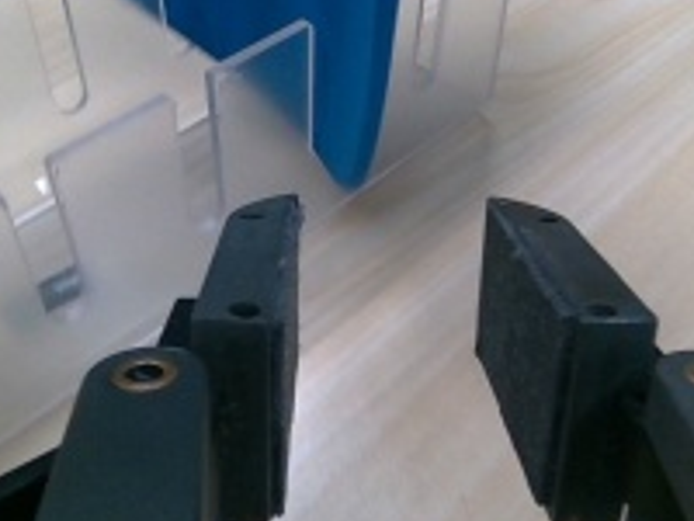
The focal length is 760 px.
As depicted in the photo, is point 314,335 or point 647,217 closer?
point 314,335

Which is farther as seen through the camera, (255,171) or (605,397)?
(255,171)

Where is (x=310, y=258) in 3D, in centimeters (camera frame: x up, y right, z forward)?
(0.0, -1.0, 21.4)

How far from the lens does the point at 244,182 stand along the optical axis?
18.6 cm

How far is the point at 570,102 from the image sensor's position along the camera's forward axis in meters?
0.26

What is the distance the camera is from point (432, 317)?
200mm

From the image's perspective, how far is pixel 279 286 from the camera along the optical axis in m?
0.09

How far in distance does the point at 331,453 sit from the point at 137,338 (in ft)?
0.19

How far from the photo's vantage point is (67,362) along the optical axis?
0.18 meters

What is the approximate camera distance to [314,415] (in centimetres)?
18.2

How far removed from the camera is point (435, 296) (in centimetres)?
20.5

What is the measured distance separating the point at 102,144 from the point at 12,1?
0.221 ft

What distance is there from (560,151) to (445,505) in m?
0.13

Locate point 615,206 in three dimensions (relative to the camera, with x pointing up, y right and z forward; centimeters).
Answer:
(1.6, 8.1, 22.6)

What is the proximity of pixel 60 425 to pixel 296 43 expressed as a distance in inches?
4.21

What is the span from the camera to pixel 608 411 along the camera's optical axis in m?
0.08

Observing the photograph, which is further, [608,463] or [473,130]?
[473,130]
